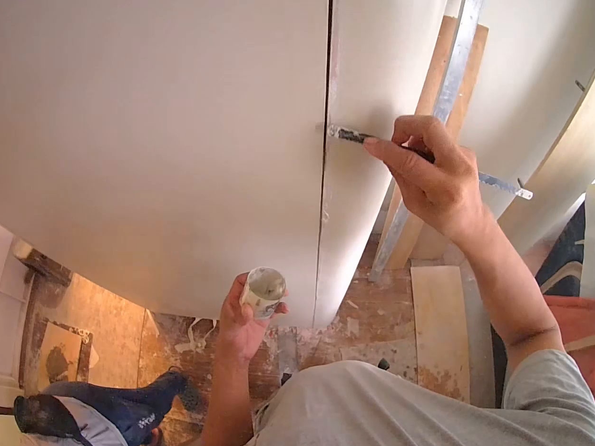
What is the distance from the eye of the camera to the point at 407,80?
0.258 metres

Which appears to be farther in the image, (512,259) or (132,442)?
(132,442)

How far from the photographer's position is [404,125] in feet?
0.857

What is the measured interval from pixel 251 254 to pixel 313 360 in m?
0.678

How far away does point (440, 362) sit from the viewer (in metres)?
1.397

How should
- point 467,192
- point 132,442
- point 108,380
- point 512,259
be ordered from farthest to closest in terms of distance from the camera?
1. point 108,380
2. point 132,442
3. point 512,259
4. point 467,192

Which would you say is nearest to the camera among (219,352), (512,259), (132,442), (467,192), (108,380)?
(467,192)

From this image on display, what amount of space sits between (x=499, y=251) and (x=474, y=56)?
2.474ft

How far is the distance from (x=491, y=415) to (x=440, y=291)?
61.38 inches

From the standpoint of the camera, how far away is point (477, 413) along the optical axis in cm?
23.3

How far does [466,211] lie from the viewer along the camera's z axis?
248 millimetres

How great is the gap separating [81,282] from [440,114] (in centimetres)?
235.6

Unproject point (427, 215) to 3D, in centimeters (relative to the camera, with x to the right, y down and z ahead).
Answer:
(13.3, -0.9, 28.0)

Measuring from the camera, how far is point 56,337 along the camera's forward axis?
1499 millimetres

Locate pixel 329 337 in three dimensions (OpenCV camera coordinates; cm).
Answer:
(17.7, 64.6, 155.9)

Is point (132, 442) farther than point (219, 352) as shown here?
Yes

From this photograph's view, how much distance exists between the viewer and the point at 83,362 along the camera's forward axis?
4.746 ft

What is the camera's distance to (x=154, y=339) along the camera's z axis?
5.175 ft

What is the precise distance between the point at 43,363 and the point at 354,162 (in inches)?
95.60

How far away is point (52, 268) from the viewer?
5.216 feet

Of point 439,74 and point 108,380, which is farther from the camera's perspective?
point 108,380

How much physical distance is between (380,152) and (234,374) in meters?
0.401

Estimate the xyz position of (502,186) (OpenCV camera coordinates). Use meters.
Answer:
(0.268, -0.052, 0.315)
